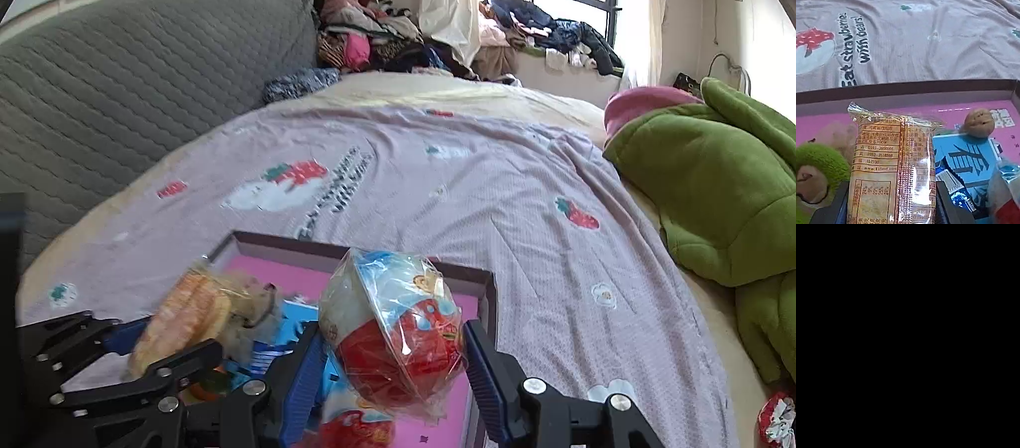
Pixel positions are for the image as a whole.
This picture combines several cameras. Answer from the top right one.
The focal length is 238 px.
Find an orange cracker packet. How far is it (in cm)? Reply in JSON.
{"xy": [891, 178], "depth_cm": 10.4}
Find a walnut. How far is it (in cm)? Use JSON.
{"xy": [980, 123], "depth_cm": 24.0}
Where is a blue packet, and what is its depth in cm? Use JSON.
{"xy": [970, 167], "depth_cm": 23.0}
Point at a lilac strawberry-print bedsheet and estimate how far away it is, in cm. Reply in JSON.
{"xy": [899, 25], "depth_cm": 43.7}
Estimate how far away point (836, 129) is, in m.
0.209
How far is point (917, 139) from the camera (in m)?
0.115
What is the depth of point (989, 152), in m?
0.241
